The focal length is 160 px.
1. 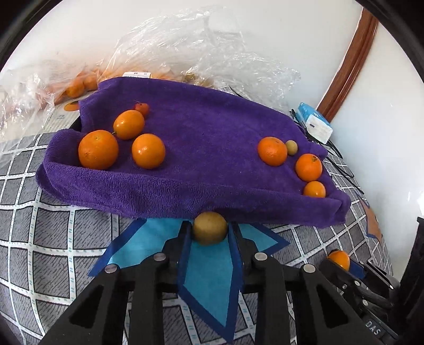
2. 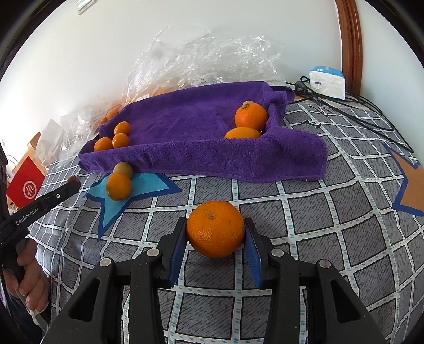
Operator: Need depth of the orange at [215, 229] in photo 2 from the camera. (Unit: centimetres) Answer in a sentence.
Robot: The depth is 9.7 cm.
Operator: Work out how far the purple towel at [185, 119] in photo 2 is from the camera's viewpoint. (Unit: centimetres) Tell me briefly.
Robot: Close to 27.0 cm.
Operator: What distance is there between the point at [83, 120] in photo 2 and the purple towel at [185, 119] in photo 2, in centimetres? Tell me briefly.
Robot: Looks like 34.7 cm.
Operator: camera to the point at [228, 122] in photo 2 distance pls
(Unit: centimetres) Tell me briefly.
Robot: Depth: 22.8 cm.
